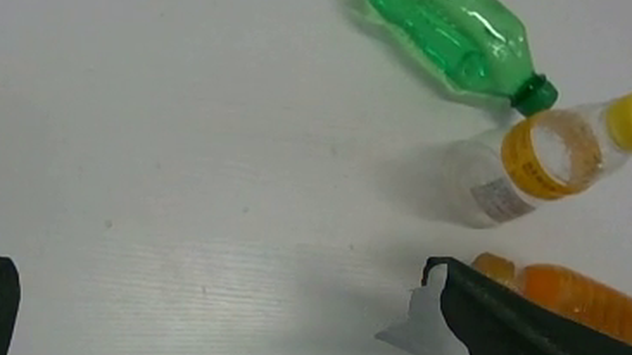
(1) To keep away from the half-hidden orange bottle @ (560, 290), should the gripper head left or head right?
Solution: left
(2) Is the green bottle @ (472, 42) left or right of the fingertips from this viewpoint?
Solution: right
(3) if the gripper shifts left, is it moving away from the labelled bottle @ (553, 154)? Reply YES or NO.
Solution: YES
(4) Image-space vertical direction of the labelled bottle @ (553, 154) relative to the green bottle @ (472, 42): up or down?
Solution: down
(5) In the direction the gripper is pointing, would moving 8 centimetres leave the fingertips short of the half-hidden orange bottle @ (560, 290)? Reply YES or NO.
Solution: YES
